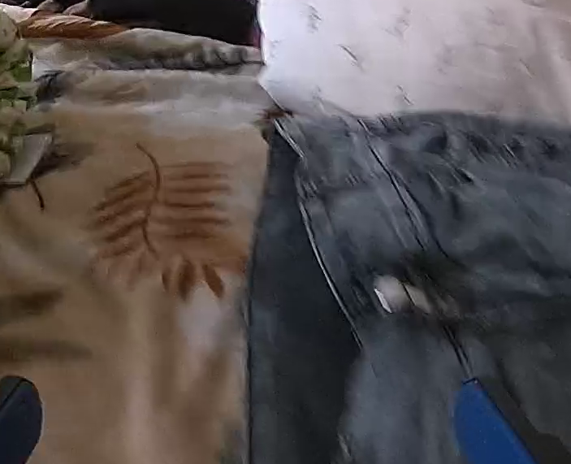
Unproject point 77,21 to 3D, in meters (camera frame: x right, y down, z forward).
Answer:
(-0.210, -0.217, 0.448)

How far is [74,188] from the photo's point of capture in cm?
35.2

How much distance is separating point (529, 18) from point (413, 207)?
19.9cm

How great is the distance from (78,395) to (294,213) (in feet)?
0.559

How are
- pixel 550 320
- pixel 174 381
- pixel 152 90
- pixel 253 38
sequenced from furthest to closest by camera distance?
pixel 253 38 → pixel 152 90 → pixel 550 320 → pixel 174 381

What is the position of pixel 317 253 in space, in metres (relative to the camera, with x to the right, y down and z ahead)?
(0.019, 0.012, 0.292)

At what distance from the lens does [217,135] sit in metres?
0.409

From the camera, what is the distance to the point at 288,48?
40.9cm

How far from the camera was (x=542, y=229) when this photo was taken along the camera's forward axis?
288 mm

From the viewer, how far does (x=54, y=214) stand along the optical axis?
1.075 feet

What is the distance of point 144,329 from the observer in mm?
255

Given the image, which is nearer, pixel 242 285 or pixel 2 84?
pixel 242 285

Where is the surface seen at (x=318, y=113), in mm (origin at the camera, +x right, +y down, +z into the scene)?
(29, -102, 422)

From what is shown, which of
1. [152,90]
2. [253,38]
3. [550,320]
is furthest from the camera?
[253,38]

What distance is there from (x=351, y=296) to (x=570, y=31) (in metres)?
0.299

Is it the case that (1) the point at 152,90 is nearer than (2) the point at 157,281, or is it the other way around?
(2) the point at 157,281

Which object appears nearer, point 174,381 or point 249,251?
point 174,381

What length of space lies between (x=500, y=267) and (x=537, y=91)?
0.178m

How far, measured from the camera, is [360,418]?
222mm

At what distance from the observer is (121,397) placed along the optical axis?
0.227 m

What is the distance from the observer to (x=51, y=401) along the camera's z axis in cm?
22.2

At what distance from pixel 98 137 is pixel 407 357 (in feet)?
1.005

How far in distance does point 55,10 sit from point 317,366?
0.472 metres
